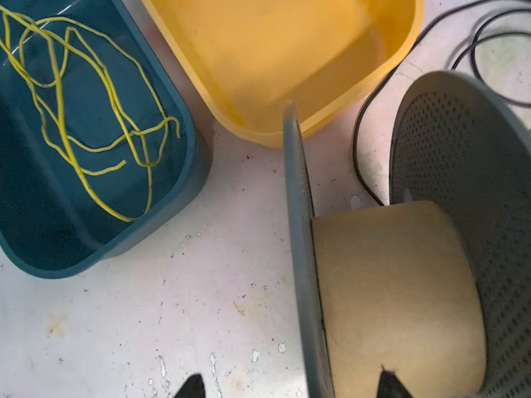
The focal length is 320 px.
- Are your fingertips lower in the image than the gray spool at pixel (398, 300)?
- yes
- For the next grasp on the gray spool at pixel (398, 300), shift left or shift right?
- right
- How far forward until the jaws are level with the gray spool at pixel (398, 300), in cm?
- about 3.4 centimeters
